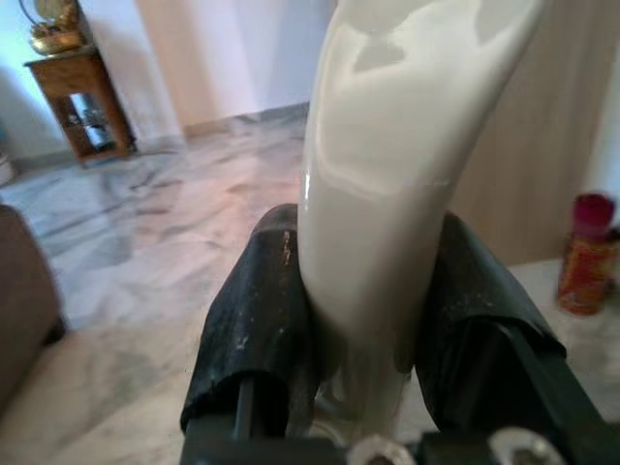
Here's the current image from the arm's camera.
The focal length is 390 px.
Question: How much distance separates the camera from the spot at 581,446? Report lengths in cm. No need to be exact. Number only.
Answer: 10

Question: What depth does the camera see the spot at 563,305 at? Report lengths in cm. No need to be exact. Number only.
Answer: 101

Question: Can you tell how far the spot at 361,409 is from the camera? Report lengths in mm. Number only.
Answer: 73

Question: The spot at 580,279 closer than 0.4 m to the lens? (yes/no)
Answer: No.

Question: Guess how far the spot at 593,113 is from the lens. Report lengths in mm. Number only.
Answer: 926

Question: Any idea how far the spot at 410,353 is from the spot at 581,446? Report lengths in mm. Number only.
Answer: 71

